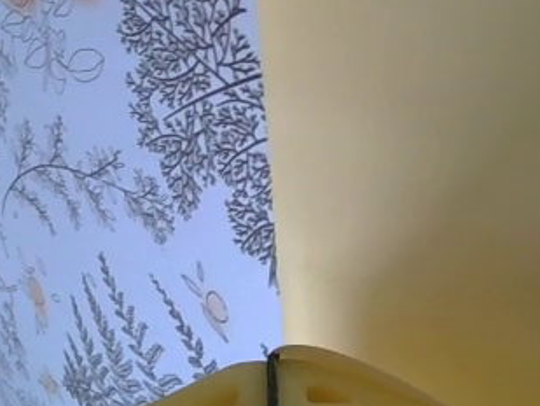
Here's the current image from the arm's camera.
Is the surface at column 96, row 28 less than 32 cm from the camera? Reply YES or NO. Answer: YES
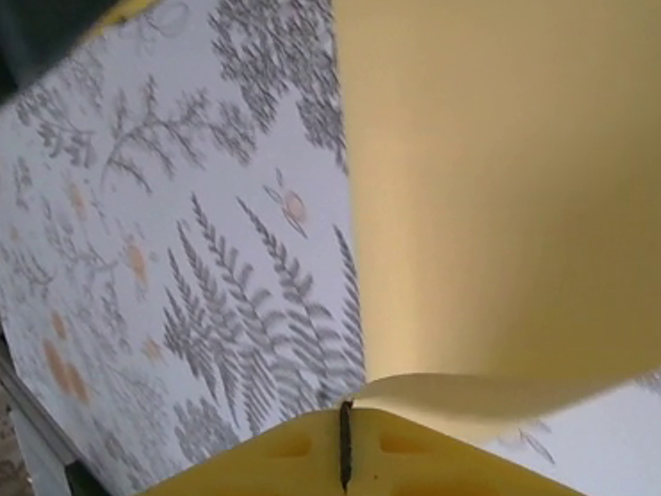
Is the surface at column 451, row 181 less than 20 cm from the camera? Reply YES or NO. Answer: YES
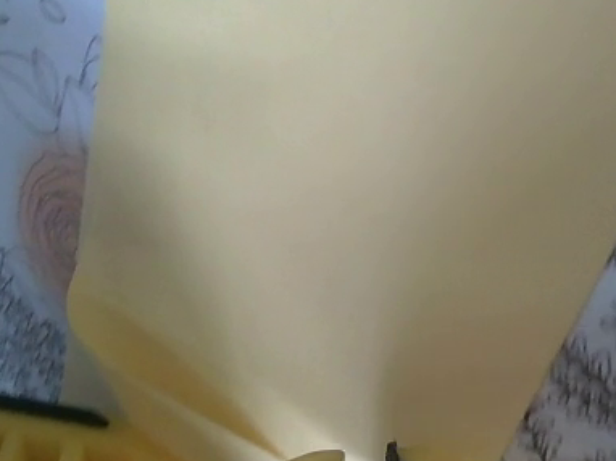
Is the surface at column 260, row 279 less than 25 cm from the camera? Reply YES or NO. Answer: YES
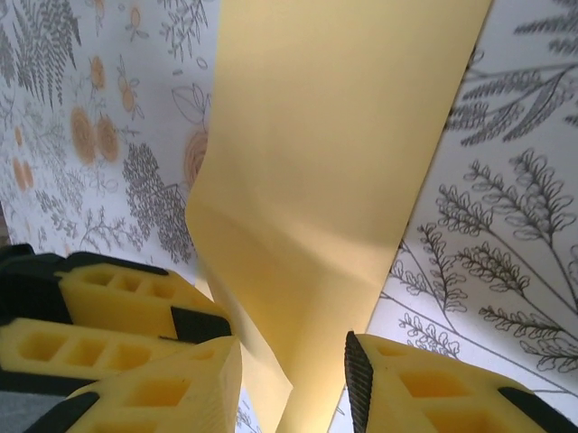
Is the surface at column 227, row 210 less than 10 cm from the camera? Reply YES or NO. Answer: NO
